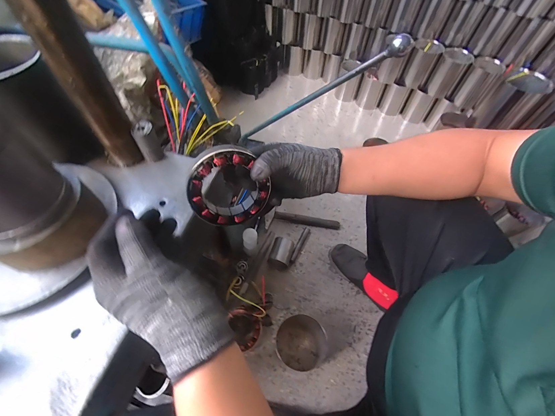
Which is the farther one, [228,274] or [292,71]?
[292,71]

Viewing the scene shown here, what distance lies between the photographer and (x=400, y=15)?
1.233 m

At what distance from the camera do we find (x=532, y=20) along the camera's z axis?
3.058ft

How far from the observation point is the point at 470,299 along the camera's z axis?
29.3 centimetres

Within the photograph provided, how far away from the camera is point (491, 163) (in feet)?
1.141

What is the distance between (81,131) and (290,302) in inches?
26.80

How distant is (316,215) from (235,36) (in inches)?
36.40

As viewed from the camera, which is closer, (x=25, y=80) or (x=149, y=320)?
(x=149, y=320)

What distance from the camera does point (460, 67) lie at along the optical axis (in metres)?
1.098

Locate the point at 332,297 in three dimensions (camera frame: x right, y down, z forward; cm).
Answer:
(17.3, 28.2, 82.3)

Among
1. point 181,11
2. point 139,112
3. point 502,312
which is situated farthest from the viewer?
point 181,11

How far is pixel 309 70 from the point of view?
1.529 m

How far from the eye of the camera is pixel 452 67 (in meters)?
1.149

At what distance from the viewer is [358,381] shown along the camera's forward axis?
705mm

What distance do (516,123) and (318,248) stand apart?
2.236 feet

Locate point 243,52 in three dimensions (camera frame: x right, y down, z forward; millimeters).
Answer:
(-168, -762, 1279)

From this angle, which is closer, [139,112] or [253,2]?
[139,112]

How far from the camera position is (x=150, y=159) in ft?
1.724

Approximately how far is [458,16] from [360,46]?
0.416m

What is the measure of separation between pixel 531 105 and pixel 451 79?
0.618 metres

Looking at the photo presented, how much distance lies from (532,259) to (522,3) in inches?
47.41

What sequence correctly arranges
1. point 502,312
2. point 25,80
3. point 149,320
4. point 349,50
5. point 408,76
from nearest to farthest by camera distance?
1. point 149,320
2. point 502,312
3. point 25,80
4. point 408,76
5. point 349,50

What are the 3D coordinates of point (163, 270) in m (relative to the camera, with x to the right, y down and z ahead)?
(-0.091, 0.050, 0.210)
